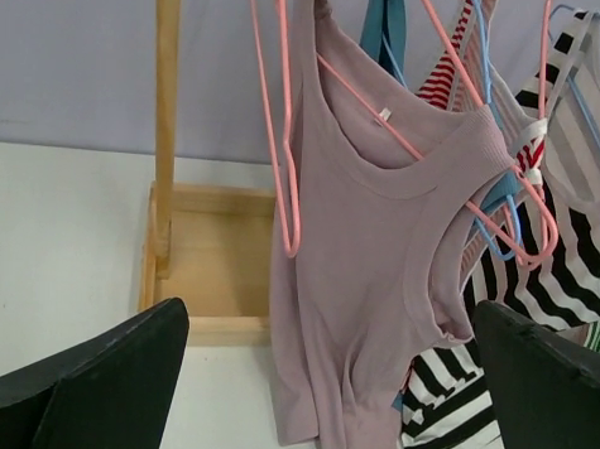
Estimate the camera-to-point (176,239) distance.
About 73.1 centimeters
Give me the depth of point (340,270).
About 50.3 centimeters
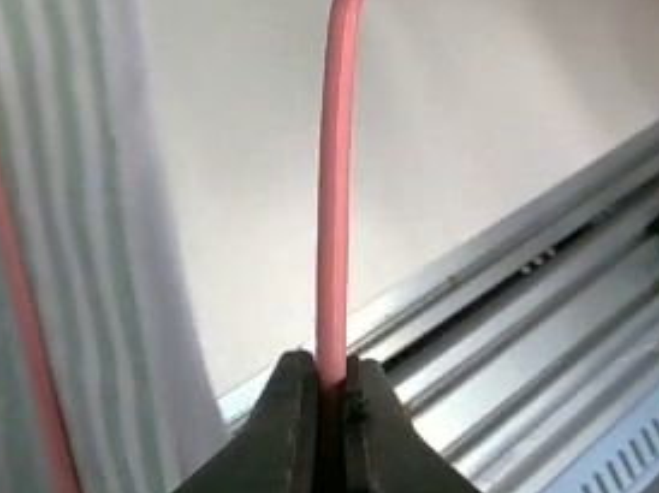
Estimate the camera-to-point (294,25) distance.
About 45.5 centimeters
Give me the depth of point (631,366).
About 52.8 centimeters
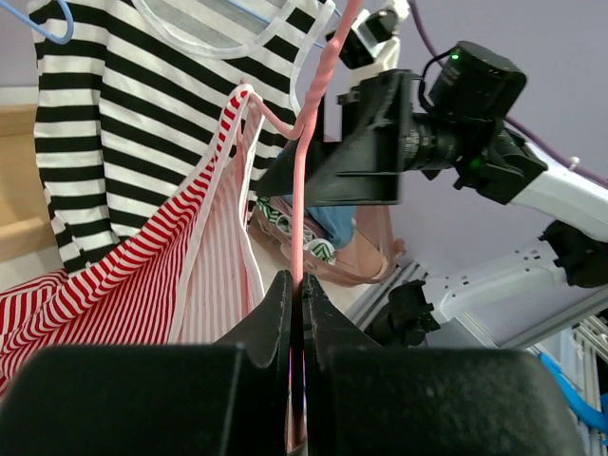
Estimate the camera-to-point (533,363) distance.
About 3.4 centimeters
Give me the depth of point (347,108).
About 35.0 centimeters
